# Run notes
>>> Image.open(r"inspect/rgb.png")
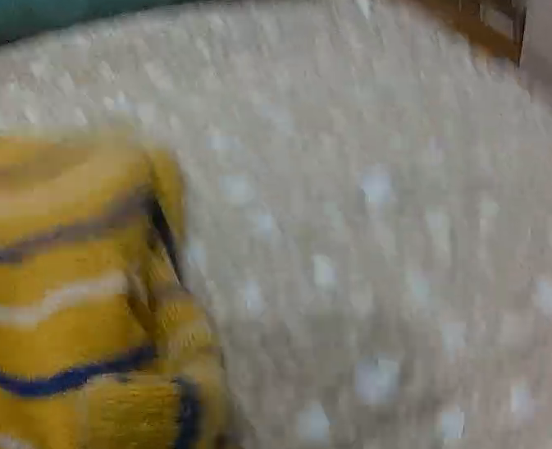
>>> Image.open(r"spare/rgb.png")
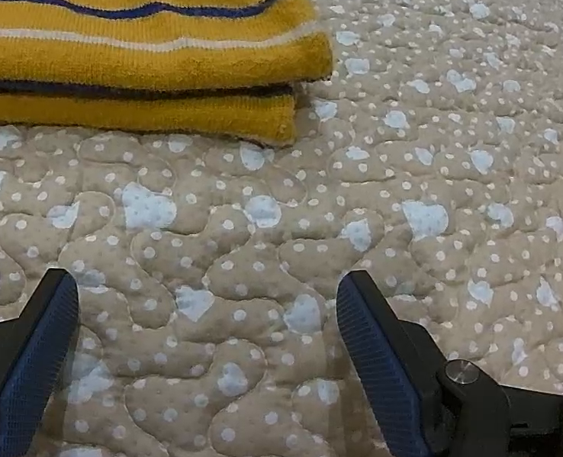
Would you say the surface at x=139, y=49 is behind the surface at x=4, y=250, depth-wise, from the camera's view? yes
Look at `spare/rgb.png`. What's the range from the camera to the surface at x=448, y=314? 5.7 inches
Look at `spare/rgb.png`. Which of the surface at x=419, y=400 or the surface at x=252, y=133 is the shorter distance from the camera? the surface at x=419, y=400
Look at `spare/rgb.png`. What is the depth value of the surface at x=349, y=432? 4.7 inches
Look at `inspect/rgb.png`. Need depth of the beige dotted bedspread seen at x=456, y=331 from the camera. 7.1 inches
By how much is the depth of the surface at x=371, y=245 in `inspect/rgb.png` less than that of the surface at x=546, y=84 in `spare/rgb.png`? 1.3 inches
